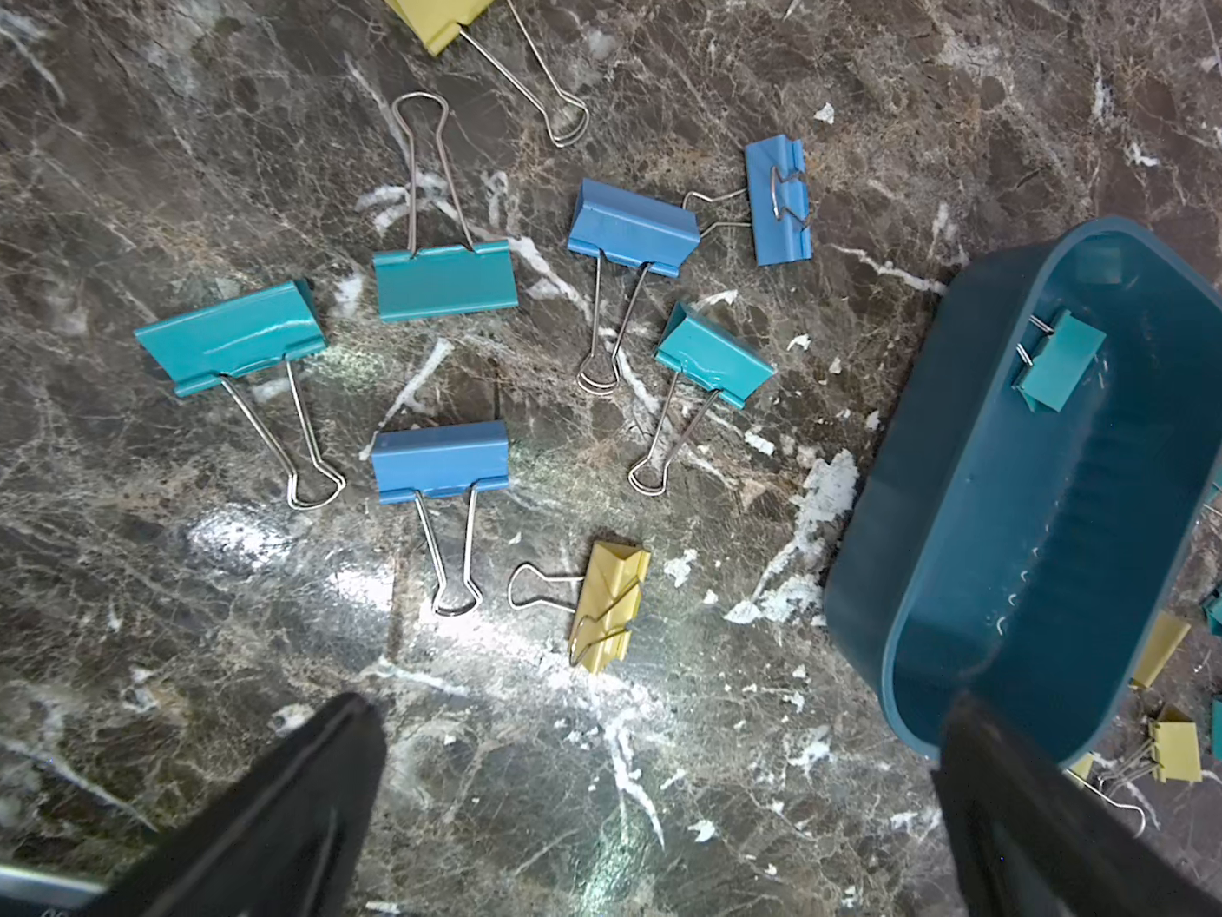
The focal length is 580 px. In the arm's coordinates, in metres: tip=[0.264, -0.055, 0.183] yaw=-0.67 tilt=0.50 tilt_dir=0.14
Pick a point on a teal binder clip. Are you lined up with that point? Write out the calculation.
Teal binder clip: pixel (254, 333)
Spot straight below the gripper: (517, 475)
Error right in the image ~ -0.090 m
Error up in the image ~ 0.059 m
Image right, in the arm's axes = (cos(yaw), sin(yaw)) = (cos(-0.67), sin(-0.67)) = (0.784, -0.621)
Image up, in the arm's axes = (-sin(yaw), cos(yaw)) = (0.621, 0.784)
Move = error right * image right + error up * image up = -0.090 * (0.784, -0.621) + 0.059 * (0.621, 0.784) = (-0.034, 0.102) m
Goal = tip + move = (0.264, -0.055) + (-0.034, 0.102) = (0.230, 0.047) m
Distance to move = sqrt((-0.034)**2 + 0.102**2) = 0.108 m
Lined up (within 0.02 m)? 0.108 >= 0.02, so no
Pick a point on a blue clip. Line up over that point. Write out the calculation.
Blue clip: pixel (775, 169)
Spot straight below the gripper: (517, 475)
Error right in the image ~ 0.111 m
Error up in the image ~ 0.124 m
Image right, in the arm's axes = (cos(yaw), sin(yaw)) = (cos(-0.67), sin(-0.67)) = (0.784, -0.621)
Image up, in the arm's axes = (-sin(yaw), cos(yaw)) = (0.621, 0.784)
Move = error right * image right + error up * image up = 0.111 * (0.784, -0.621) + 0.124 * (0.621, 0.784) = (0.164, 0.028) m
Goal = tip + move = (0.264, -0.055) + (0.164, 0.028) = (0.428, -0.027) m
Distance to move = sqrt(0.164**2 + 0.028**2) = 0.166 m
Already lined up (within 0.02 m)? 0.166 >= 0.02, so no
